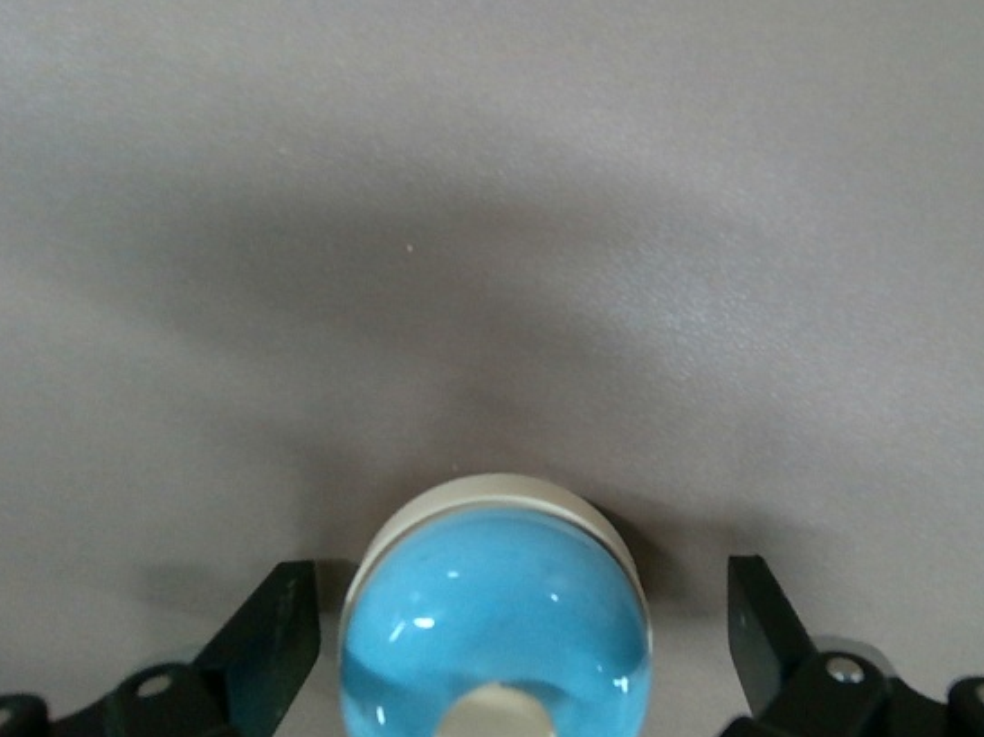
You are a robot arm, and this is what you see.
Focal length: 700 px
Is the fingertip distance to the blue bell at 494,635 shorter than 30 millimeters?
no
